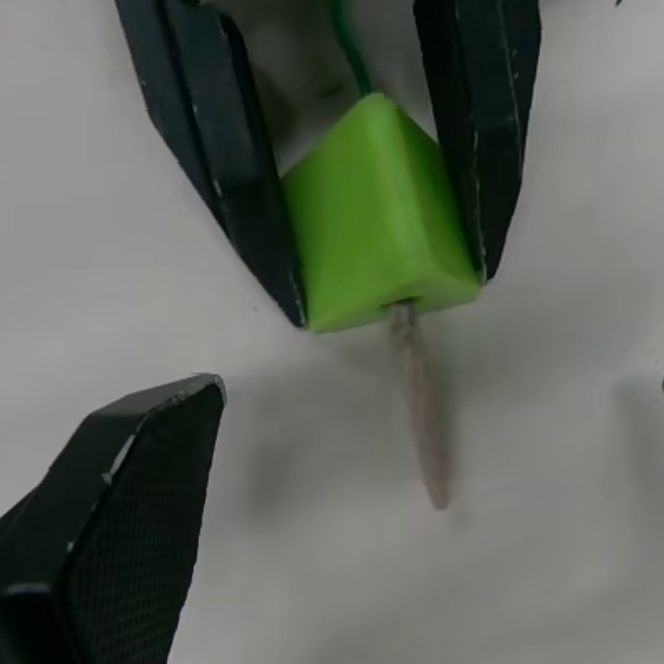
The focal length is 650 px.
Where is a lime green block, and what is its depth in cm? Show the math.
Pixel: (371, 197)
Edges: (352, 108), (394, 302)
Apparent span = √((394 - 352)² + (302 - 108)²) = 198 px
Actual span ≈ 3.1 cm
Distance from the camera = focal length · actual span / apparent span = 650 · 3.1 / 198 = 10.2 cm
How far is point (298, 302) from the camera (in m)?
0.111
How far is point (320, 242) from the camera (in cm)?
11.0
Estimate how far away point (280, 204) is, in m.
0.106
